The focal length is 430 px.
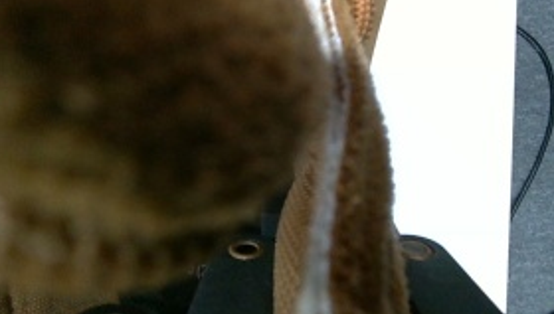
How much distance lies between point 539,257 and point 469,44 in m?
0.847

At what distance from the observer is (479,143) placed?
0.357 m

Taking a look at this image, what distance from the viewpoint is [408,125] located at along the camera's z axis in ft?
1.176

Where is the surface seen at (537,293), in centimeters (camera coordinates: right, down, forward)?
(60.3, 31.6, 100.3)

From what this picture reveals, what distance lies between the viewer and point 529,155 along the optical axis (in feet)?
3.181

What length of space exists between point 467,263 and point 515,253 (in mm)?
751

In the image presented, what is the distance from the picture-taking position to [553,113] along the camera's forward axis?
0.951m

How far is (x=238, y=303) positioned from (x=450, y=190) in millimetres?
333

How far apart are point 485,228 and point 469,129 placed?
0.277 ft

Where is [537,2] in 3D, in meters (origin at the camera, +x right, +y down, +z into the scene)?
(0.560, -0.333, 0.929)

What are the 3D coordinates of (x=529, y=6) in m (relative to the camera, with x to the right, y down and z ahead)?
(0.545, -0.325, 0.933)

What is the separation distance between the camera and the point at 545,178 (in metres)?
0.970

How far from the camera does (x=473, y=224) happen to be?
363 mm

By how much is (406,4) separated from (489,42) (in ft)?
0.240

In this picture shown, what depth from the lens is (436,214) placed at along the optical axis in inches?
14.33

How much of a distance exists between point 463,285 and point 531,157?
1050mm

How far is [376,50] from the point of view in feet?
1.163

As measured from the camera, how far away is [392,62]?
354mm
